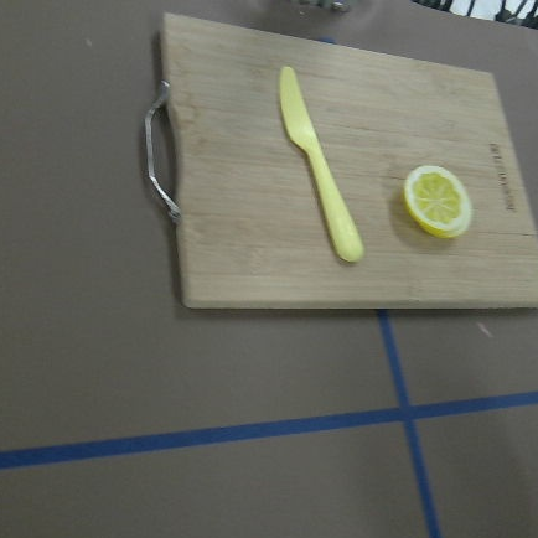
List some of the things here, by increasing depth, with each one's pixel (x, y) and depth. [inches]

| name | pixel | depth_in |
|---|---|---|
| yellow plastic knife | [347, 243] | 17.3 |
| yellow lemon half | [434, 196] | 18.4 |

